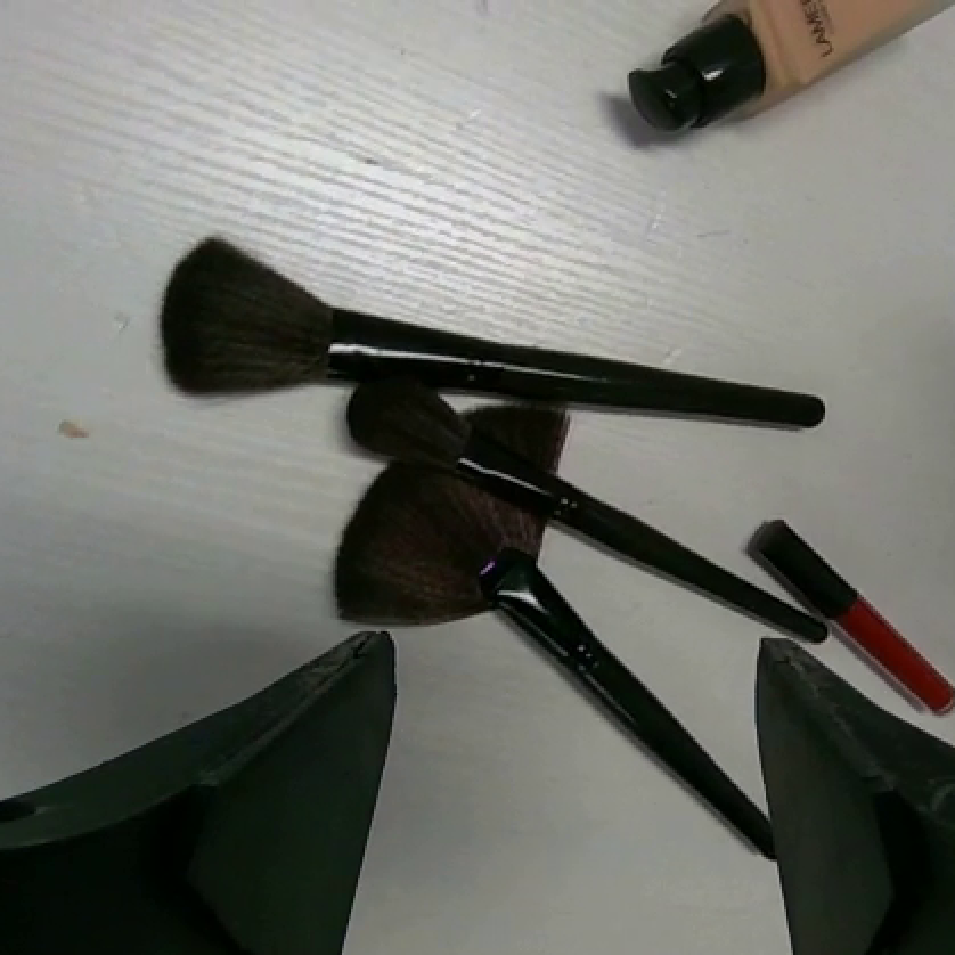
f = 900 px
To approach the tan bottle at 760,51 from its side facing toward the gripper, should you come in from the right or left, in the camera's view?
left
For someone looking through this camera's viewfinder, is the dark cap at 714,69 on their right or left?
right
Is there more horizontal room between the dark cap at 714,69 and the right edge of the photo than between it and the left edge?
no
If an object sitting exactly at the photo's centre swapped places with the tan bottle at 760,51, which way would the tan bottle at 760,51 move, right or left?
left
